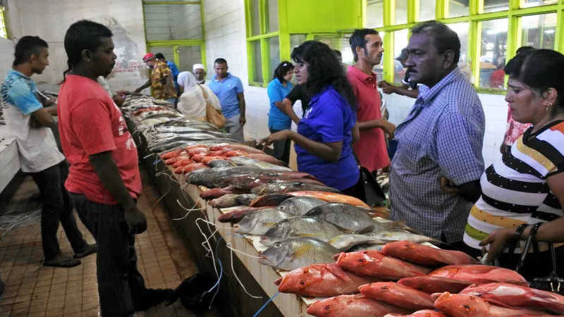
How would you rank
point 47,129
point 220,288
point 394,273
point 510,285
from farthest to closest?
point 47,129, point 220,288, point 394,273, point 510,285

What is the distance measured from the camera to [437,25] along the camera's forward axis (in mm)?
2182

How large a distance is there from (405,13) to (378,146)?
360 centimetres

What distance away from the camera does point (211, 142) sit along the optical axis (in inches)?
165

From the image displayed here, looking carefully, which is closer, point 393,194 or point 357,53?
point 393,194

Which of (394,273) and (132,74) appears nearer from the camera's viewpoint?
(394,273)

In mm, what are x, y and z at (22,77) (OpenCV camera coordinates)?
(-2310, -726, 3992)

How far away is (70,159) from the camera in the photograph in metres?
2.57

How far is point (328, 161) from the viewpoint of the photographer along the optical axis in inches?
119

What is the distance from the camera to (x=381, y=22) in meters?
7.34

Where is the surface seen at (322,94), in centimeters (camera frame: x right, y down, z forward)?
(26, -41, 289)

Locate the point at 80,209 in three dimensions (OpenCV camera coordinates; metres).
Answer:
(-1.22, 0.31, 2.70)

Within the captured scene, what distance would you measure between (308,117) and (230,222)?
1061 millimetres

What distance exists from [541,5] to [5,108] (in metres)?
5.35

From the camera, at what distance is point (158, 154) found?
13.5ft

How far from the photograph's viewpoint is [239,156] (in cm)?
343

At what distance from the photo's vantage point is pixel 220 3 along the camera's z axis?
38.5 feet

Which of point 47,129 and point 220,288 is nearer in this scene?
point 220,288

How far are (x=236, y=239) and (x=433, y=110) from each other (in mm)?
1125

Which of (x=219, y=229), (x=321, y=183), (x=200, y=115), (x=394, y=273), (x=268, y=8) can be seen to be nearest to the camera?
(x=394, y=273)

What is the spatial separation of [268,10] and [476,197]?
25.5ft

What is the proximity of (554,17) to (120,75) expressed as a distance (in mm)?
11347

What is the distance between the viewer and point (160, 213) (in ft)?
19.7
